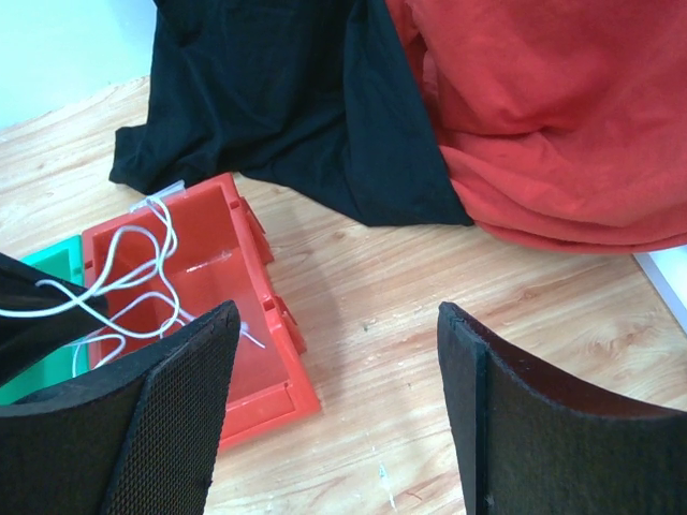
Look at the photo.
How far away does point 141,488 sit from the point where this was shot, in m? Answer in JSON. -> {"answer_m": 0.082}
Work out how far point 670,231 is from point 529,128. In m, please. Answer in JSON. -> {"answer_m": 0.178}
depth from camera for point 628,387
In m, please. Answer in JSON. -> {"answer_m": 0.291}
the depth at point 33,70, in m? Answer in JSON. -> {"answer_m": 0.535}
